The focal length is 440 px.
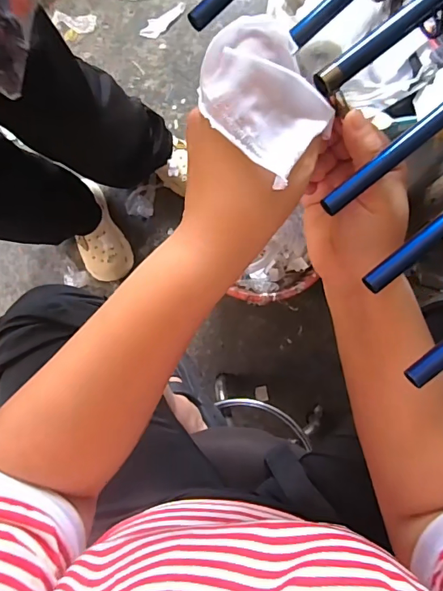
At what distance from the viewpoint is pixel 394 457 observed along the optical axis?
0.33m

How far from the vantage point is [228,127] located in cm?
22.4

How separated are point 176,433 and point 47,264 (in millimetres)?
747

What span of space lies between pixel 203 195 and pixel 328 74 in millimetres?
101

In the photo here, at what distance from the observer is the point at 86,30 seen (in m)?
1.17

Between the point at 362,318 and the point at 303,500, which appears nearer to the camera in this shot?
the point at 362,318

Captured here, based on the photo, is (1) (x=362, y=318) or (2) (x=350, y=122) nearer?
(2) (x=350, y=122)

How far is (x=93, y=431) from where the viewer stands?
0.26m

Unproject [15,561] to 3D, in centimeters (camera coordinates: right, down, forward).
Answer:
(-10.7, 13.7, 22.6)

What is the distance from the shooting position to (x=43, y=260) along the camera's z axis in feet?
3.64

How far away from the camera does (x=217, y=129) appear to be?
0.23m

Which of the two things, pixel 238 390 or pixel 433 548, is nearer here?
pixel 433 548

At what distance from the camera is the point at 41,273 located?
1.11 meters

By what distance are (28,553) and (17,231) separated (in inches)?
26.88

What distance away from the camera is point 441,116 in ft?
0.79

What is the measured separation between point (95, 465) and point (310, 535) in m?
0.14

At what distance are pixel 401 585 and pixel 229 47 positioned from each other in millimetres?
304

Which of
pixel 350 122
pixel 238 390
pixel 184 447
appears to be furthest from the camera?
pixel 238 390

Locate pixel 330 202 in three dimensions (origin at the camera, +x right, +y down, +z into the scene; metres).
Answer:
(0.061, -0.052, 0.246)

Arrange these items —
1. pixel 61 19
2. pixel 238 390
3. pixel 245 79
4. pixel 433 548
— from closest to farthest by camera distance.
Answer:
pixel 245 79 → pixel 433 548 → pixel 238 390 → pixel 61 19

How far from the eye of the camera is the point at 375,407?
0.33 meters

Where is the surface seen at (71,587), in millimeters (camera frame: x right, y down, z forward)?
(-81, 158, 237)

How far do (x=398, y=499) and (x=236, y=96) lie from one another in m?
0.31
